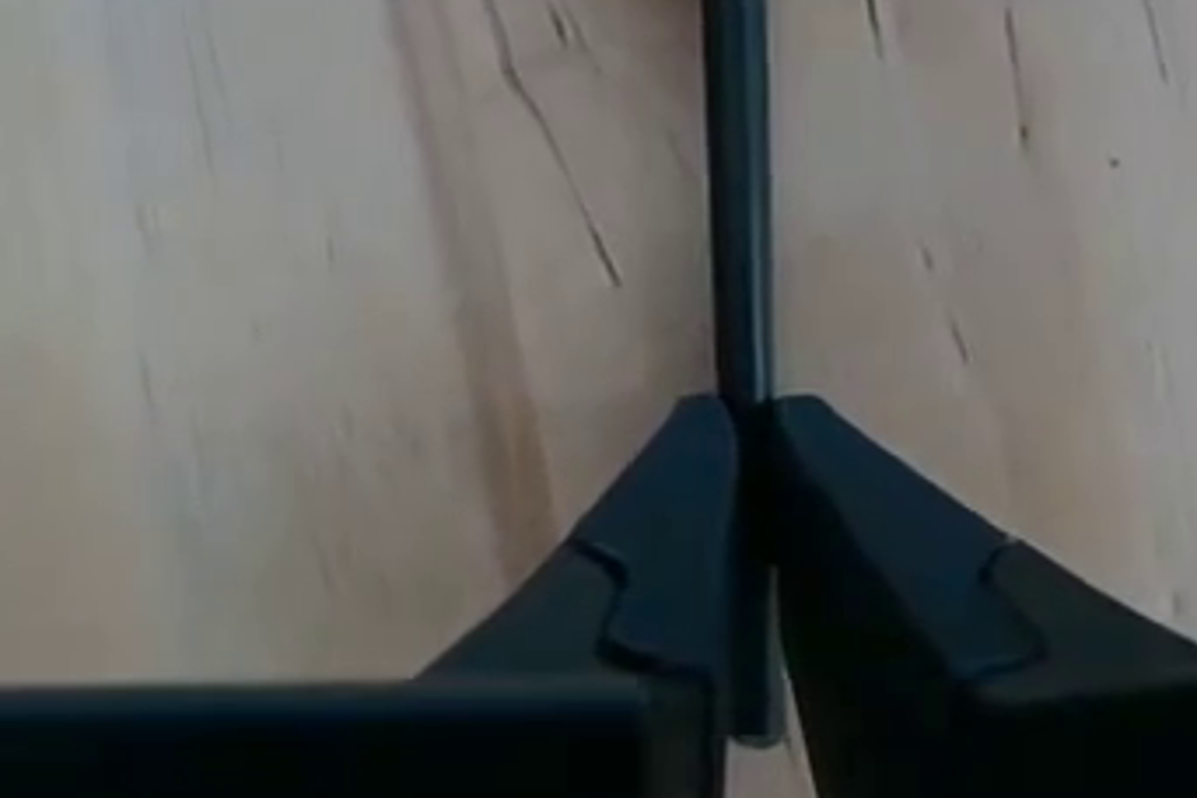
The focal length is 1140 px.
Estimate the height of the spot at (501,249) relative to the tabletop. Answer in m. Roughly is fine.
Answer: 0.00 m
